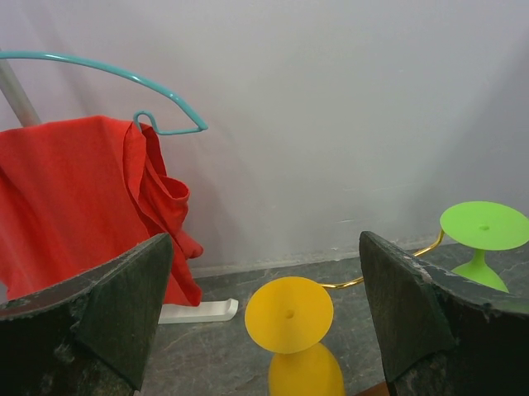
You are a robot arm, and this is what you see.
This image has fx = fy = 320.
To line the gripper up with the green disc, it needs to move 8.3 inches right.
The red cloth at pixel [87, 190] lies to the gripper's left.
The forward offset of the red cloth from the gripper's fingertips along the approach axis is 6.9 inches.
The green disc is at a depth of 12.1 inches.
